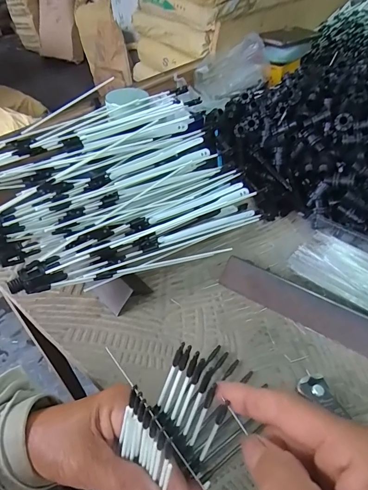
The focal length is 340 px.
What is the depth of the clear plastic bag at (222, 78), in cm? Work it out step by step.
Edge pixels: (178, 98), (264, 48)
Real span ≈ 19.0 cm
Span in the image = √((264 - 178)² + (98 - 48)²) = 99 px
Distance from the camera = focal length · real span / span in the image = 340 · 19.0 / 99 = 65.3 cm
